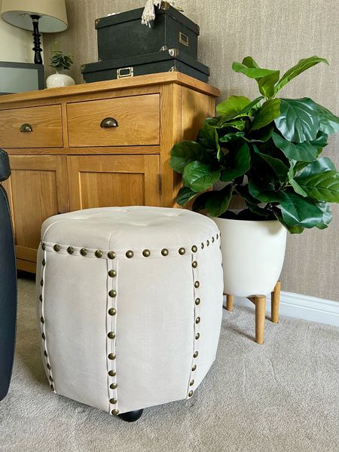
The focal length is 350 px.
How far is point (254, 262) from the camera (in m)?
1.210
